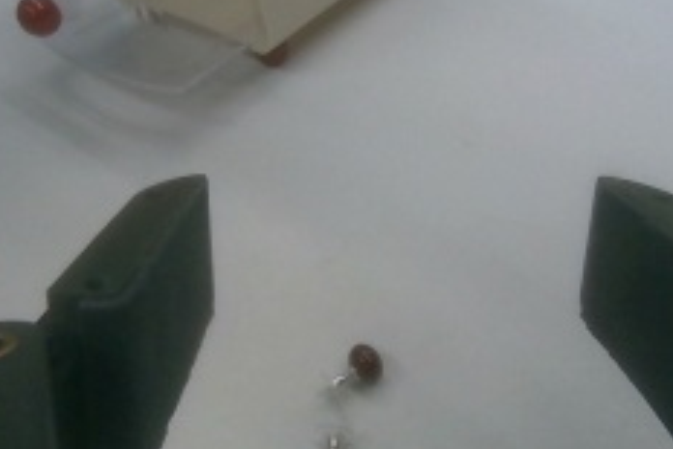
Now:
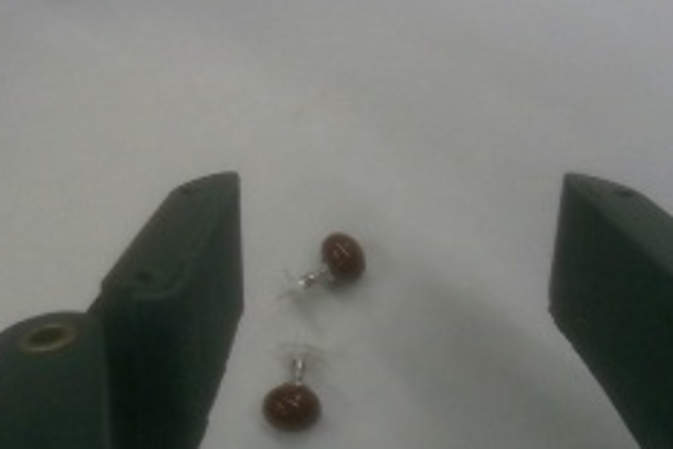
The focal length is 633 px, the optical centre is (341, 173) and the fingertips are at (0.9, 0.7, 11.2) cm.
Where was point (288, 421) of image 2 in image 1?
out of view
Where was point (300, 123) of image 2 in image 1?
[328, 265]
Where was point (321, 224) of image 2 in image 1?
[348, 339]
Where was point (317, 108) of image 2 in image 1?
[342, 255]
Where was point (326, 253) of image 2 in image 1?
[353, 359]
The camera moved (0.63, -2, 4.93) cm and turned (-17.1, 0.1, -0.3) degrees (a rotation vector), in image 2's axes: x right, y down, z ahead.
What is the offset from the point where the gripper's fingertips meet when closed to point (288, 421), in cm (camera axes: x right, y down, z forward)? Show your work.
Same point in image 1: out of view, so can't triangulate
Estimated depth ≈ 12.0 cm
Right of the camera = (x - centre x) × depth / focal length = (288 - 341) × 12.0 / 633 = -1.0 cm
Down from the camera = (y - centre y) × depth / focal length = (421 - 173) × 12.0 / 633 = 4.7 cm
From the fingertips = (right, down, depth) - fingertips = (-1.0, 4.7, 12.0) - (0.9, 0.7, 11.2) = (-1.9, 4.0, 0.8) cm
Would the fingertips close on that exact spot? no
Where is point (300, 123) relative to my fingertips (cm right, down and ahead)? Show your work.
Same point in image 1: (328, 265)
Lens distortion: small
With the camera's turn undone = (328, 265) rotated by (17.1, -0.1, 0.3) degrees = (327, 75)
Disparity in y = 75 - 123 = -48 px
Pixels from centre = 75 - 173 = -98 px
Depth = (focal length × move down - pixels from centre × move ahead) / disparity = (633 × (-2) - (-98) × 4.93) / (-48) = (-1266 - (-483.14)) / (-48) = -782.86 / (-48) = 16.3 cm
Right of the camera = (x - centre x) × depth / focal length = (300 - 341) × 16.3 / 633 = -1.1 cm
Down from the camera = (y - centre y) × depth / focal length = (123 - 173) × 16.3 / 633 = -1.3 cm
From the fingertips = (right, down, depth) - fingertips = (-1.1, -1.3, 16.3) - (0.9, 0.7, 11.2) = (-2.0, -2.0, 5.1) cm
Would the fingertips close on that exact spot? no
